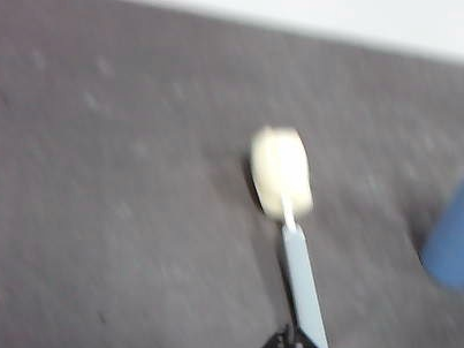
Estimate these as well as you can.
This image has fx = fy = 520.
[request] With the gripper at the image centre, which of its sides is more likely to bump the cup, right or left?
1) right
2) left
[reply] 1
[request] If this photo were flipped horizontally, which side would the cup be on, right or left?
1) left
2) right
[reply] 1
